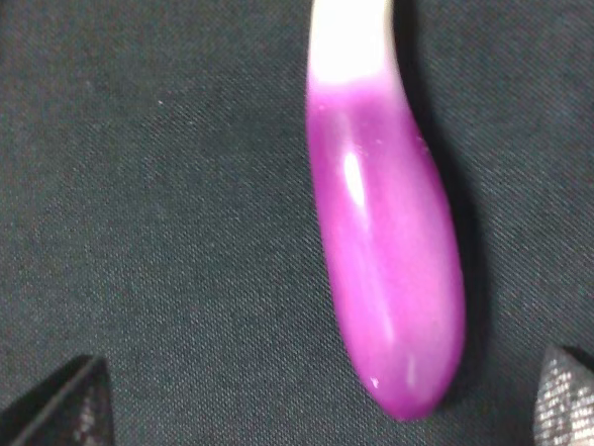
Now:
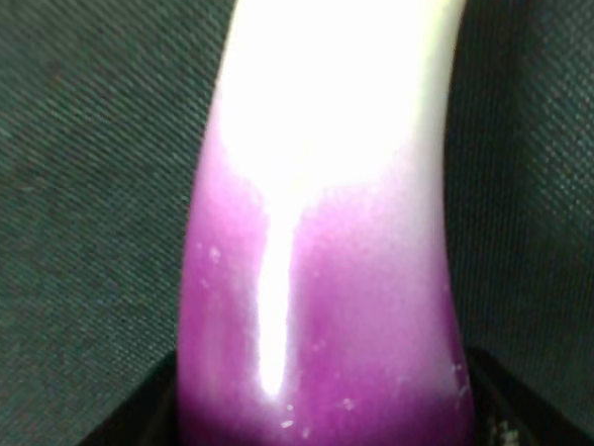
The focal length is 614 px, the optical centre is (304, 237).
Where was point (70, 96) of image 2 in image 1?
[218, 73]
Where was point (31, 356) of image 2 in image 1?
[174, 245]
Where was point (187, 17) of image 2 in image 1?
[281, 29]
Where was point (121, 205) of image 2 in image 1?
[239, 136]
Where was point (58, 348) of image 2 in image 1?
[191, 238]
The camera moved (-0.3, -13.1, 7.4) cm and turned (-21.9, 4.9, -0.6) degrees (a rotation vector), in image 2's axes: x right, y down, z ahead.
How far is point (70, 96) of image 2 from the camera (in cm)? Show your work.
Same point in image 1: (218, 73)
Lens distortion: small
With the camera's turn undone = (218, 73) rotated by (21.9, -4.9, 0.6) degrees = (142, -231)
Shift in y = -231 - 96 = -327 px
Pixels from centre = -231 - 237 = -468 px
Depth = (focal length · move down - pixels from centre · move ahead) / shift = (614 · (-13.1) - (-468) · 7.4) / (-327) = (-8043.4 - (-3463.2)) / (-327) = -4580.2 / (-327) = 14.0 cm
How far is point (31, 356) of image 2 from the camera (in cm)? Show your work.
Same point in image 1: (174, 245)
Lens distortion: small
With the camera's turn undone = (174, 245) rotated by (21.9, -4.9, 0.6) degrees = (107, -5)
Shift in y = -5 - 356 = -361 px
Pixels from centre = -5 - 237 = -242 px
Depth = (focal length · move down - pixels from centre · move ahead) / shift = (614 · (-13.1) - (-242) · 7.4) / (-361) = (-8043.4 - (-1790.8)) / (-361) = -6252.6 / (-361) = 17.3 cm
